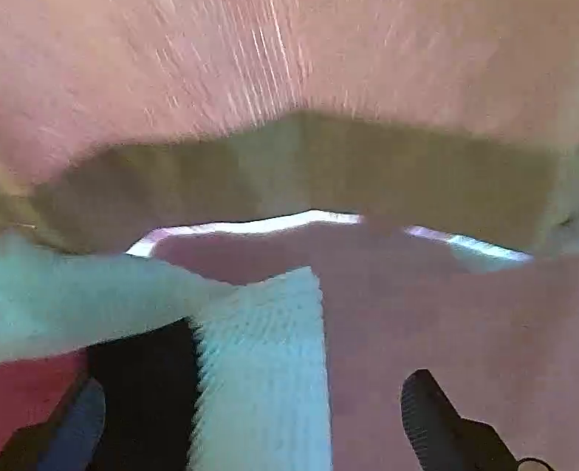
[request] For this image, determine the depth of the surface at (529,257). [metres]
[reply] roughly 0.213 m
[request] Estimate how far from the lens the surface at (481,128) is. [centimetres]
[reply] roughly 14.6 cm
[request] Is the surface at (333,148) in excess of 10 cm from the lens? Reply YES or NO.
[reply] YES
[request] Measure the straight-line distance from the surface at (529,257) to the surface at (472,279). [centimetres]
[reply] roughly 3.5 cm
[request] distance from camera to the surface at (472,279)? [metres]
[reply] roughly 0.213 m
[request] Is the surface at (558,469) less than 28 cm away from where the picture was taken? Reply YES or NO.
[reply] YES
